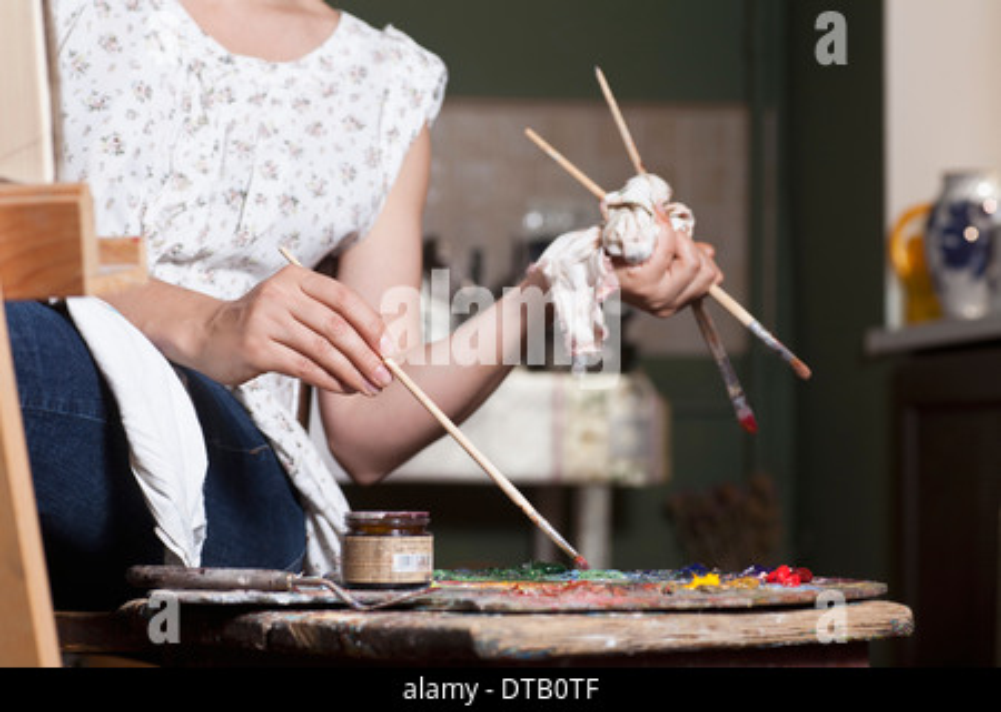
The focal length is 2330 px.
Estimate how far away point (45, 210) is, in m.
1.307
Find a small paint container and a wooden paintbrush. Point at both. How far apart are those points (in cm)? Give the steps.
Small paint container: at (388, 550), depth ≈ 148.2 cm
Wooden paintbrush: at (472, 450), depth ≈ 160.9 cm
Difference across the image ≈ 7.8 cm
Depth difference = 160.9 - 148.2 = 12.7 cm
Straight-line distance = √(difference across the image² + depth difference²) = √(7.8² + 12.7²) = 14.9 cm
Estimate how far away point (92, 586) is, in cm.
174.3
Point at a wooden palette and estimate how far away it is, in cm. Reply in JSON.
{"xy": [559, 592], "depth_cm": 145.8}
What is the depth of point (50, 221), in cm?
130.8
